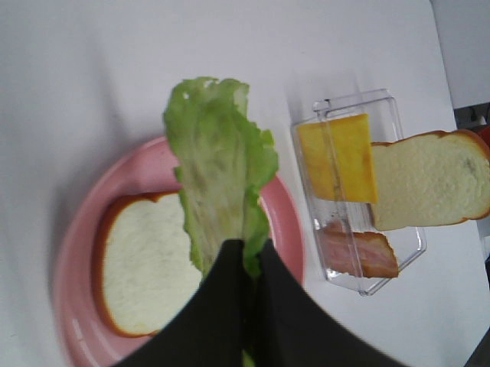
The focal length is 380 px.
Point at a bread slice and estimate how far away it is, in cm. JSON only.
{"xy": [432, 175], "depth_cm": 40.4}
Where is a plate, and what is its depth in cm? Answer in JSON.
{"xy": [145, 170], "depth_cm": 28.1}
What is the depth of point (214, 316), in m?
0.076
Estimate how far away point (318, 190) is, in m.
0.387
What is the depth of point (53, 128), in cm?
25.6
